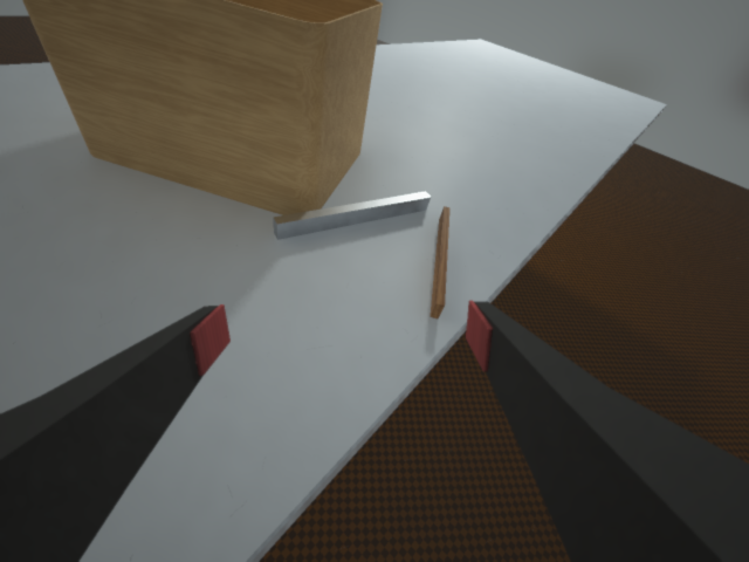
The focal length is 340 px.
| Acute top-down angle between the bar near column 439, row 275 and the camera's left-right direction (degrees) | 79 |
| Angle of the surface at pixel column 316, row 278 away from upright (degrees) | 90 |
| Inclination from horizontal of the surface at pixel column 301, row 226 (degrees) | 89 |
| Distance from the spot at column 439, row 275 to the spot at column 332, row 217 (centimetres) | 14.4 |
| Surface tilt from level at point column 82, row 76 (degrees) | 90 |
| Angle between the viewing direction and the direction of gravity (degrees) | 45 |
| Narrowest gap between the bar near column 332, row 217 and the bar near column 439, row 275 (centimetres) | 2.4 |
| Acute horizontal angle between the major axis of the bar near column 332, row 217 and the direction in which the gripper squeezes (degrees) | 29 |
